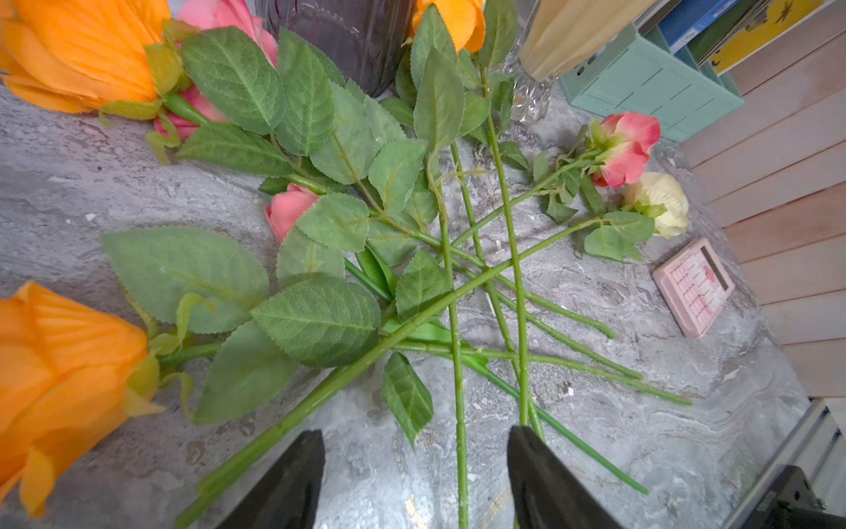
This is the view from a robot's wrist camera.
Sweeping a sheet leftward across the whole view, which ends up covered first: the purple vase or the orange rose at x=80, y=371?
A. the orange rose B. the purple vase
B. the purple vase
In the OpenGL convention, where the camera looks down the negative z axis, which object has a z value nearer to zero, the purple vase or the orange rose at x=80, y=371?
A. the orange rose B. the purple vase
A. the orange rose
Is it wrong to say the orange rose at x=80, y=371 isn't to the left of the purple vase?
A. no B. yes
B. yes
